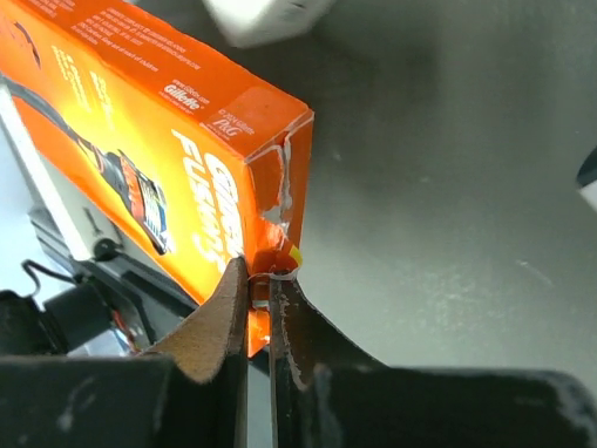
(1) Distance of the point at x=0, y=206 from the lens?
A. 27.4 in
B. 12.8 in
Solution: A. 27.4 in
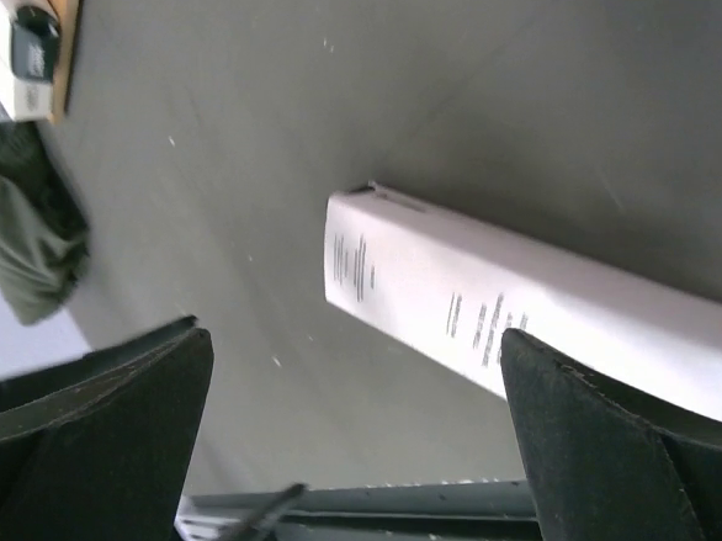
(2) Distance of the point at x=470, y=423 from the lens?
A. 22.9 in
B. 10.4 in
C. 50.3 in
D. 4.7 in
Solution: B. 10.4 in
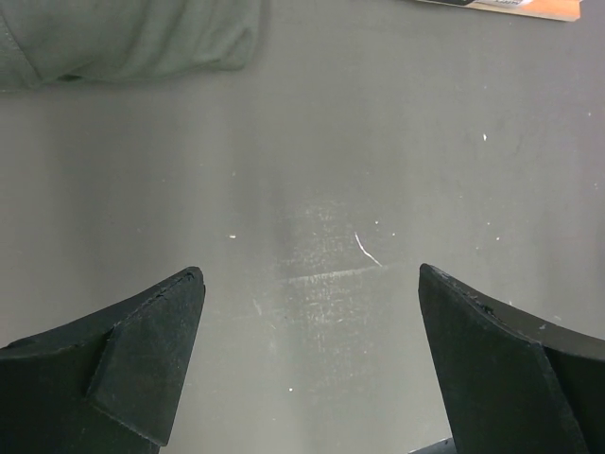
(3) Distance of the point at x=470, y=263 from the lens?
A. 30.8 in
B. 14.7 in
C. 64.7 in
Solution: B. 14.7 in
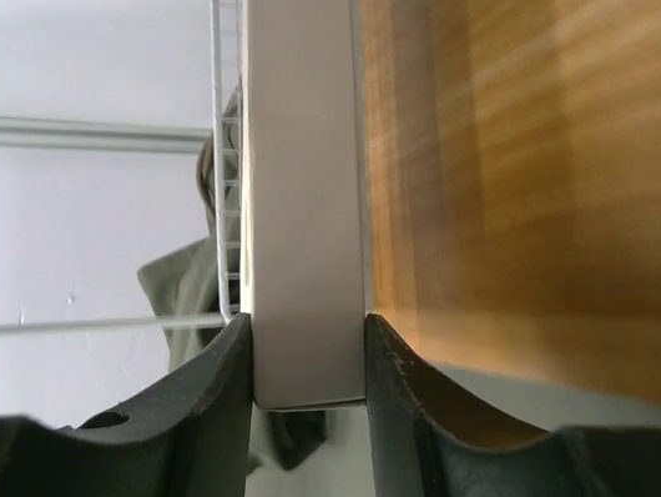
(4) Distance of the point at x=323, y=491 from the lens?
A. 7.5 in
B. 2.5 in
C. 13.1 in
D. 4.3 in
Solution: C. 13.1 in
